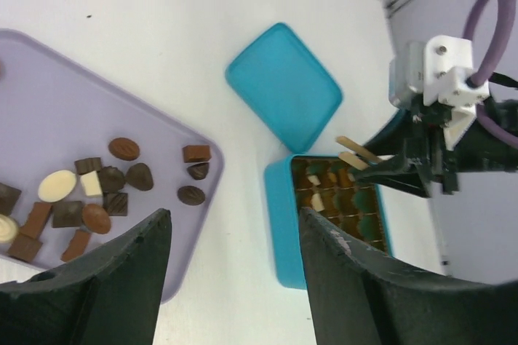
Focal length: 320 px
After a horizontal flip of this frame, like a selfie preview, where would the purple tray at <41, 119> appear: left or right?
Answer:
right
From the camera's view, which side of the gripper is the teal lid not on, left or right?
Answer:
left
Is the part of the purple tray at <41, 119> lost if only the right half of the frame is kept?
Answer:
yes
